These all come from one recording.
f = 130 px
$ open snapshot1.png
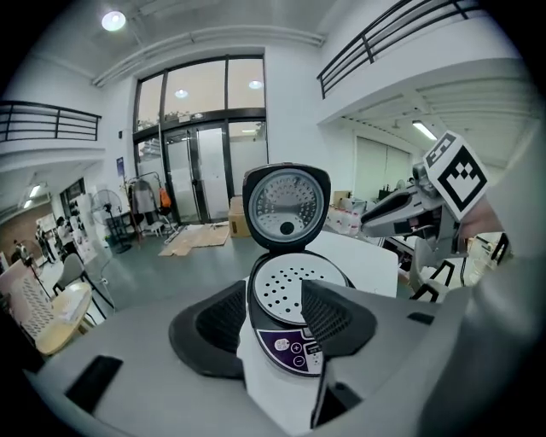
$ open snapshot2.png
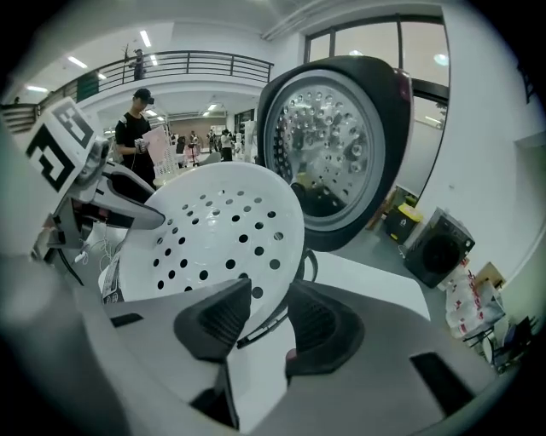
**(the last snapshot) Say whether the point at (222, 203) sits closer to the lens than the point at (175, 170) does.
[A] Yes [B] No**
A

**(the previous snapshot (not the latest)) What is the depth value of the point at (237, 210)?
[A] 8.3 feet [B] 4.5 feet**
A

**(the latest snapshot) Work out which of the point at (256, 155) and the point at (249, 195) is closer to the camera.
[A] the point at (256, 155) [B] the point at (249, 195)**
B

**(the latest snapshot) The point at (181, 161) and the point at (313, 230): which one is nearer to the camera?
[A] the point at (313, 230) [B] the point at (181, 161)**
A

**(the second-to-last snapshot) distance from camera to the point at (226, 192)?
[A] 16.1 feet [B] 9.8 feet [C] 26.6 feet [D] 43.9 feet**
B

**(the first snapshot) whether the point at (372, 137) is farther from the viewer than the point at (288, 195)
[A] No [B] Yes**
B

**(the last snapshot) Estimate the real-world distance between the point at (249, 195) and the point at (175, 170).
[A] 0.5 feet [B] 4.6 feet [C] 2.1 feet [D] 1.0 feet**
B

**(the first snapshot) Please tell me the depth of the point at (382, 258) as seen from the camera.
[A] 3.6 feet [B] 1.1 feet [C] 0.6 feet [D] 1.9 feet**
D

